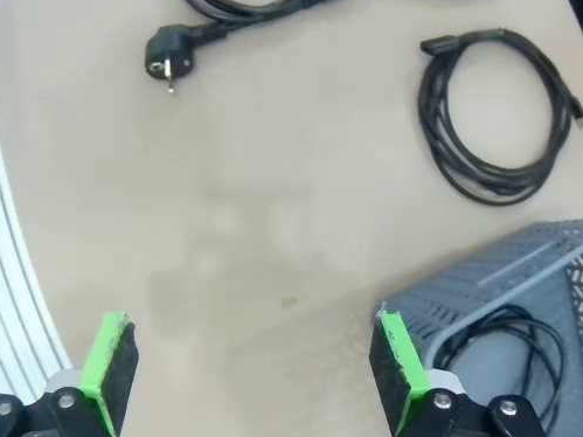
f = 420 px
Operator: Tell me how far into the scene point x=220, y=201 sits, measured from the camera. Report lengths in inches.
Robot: around 12.6 in
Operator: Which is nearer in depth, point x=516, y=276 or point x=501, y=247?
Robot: point x=516, y=276
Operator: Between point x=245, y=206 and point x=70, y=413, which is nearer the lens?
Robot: point x=70, y=413
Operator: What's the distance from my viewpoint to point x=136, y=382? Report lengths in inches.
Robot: around 12.2 in
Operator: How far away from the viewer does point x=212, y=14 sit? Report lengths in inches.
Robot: around 12.0 in
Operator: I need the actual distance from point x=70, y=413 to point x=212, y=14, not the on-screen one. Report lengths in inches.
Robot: around 12.0 in
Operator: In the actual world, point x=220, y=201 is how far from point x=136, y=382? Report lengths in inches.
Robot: around 6.3 in
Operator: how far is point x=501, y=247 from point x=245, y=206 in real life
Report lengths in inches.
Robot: around 8.5 in
